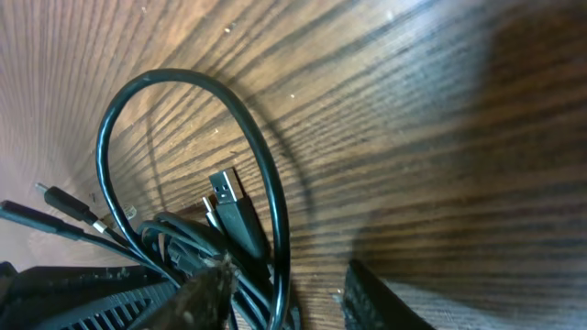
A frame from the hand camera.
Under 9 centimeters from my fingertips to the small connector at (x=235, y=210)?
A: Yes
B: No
A

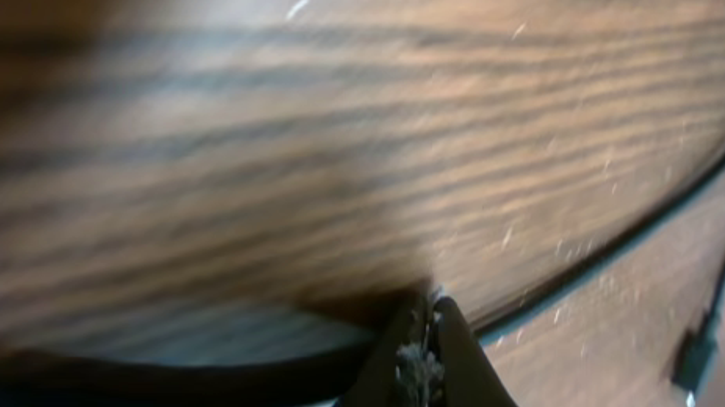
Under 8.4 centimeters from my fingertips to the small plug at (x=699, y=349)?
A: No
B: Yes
A

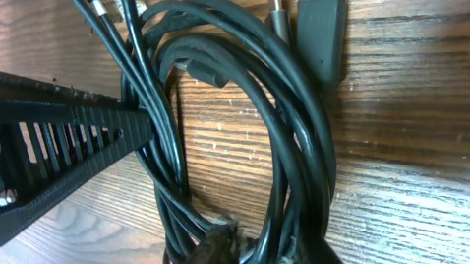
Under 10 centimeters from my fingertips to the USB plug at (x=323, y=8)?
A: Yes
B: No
A

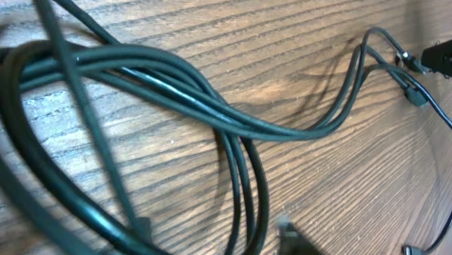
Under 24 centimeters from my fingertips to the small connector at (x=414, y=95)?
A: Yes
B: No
B

